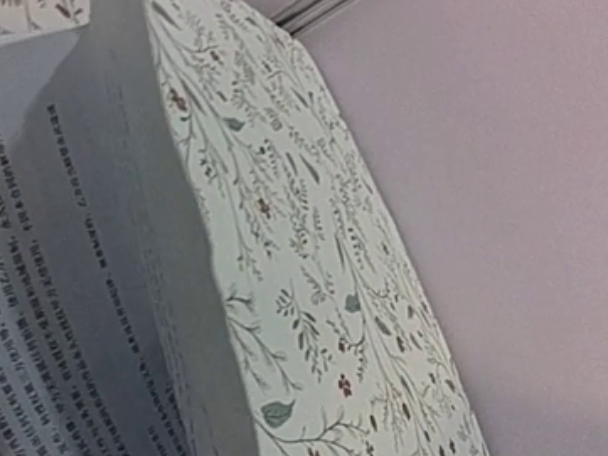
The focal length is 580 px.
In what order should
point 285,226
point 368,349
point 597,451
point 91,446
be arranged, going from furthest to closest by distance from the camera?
point 597,451 → point 368,349 → point 285,226 → point 91,446

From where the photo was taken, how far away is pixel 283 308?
33.7 cm

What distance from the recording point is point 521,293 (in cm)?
63.1

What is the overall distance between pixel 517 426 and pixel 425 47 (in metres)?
0.469

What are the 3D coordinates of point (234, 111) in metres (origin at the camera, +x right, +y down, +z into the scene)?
(-0.050, -0.085, 0.415)

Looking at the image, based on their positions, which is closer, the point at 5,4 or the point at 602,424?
the point at 5,4

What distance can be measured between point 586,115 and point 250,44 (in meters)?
0.389

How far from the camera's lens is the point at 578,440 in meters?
0.593

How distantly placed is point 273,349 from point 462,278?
40.8cm

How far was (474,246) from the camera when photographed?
0.655 m

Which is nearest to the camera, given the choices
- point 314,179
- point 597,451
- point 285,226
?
point 285,226

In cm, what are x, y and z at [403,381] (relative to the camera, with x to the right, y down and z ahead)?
(8.4, 12.7, 46.6)

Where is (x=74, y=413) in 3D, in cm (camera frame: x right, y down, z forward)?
(-6.5, 5.4, 15.1)

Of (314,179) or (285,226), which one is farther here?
(314,179)

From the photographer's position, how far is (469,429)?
1.926 ft

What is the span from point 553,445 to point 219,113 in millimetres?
532

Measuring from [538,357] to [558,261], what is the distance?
0.112 m

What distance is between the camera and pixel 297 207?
431mm

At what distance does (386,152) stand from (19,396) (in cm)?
60.8

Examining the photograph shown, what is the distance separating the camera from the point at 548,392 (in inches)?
24.08

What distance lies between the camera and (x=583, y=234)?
0.605 meters

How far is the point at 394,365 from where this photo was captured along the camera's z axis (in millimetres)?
464

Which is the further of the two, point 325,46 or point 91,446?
point 325,46
